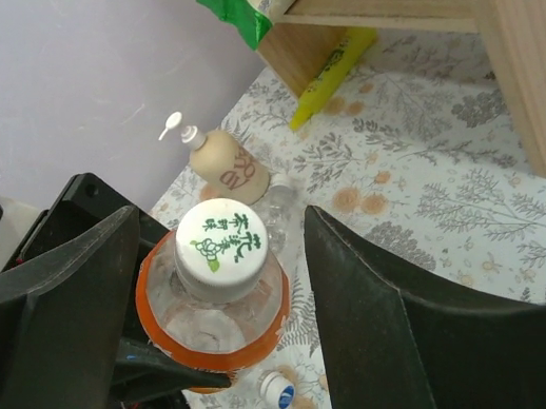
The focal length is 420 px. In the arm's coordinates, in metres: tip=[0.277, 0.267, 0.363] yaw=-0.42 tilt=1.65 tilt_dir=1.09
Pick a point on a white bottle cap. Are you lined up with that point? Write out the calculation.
White bottle cap: pixel (220, 236)
Spot straight below the gripper: (221, 216)
Error right in the picture ≈ -0.002 m
Error up in the picture ≈ -0.008 m
Picture right, in the arm's axes = (cos(yaw), sin(yaw)) = (cos(-0.42), sin(-0.42)) = (0.913, -0.408)
Picture up, in the arm's axes = (-sin(yaw), cos(yaw)) = (0.408, 0.913)
Move = error right × picture right + error up × picture up = -0.002 × (0.913, -0.408) + (-0.008) × (0.408, 0.913) = (-0.005, -0.006) m
Goal = tip + move = (0.277, 0.267) + (-0.005, -0.006) = (0.272, 0.261) m
Distance to move = √((-0.005)² + (-0.006)²) = 0.008 m
Lined up (within 0.02 m)? 0.008 < 0.02, so yes
